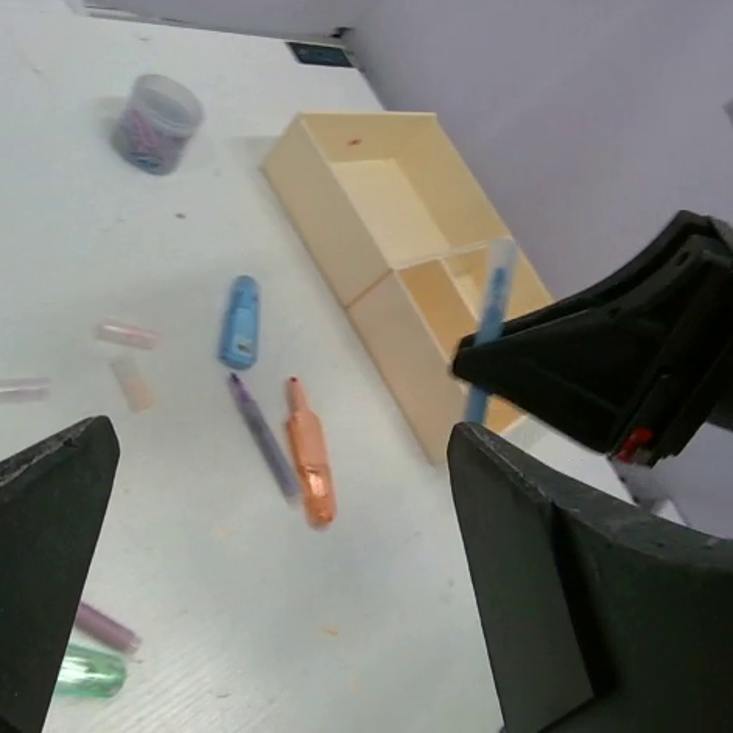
Q1. Still short of the purple marker at (x=284, y=472) after the jaws advance 100mm straight ahead?
[1] No [2] Yes
A1. 2

Q2. Determine how far the end effector tips are from the orange-tipped pen.
[1] 153mm [2] 324mm
A2. 2

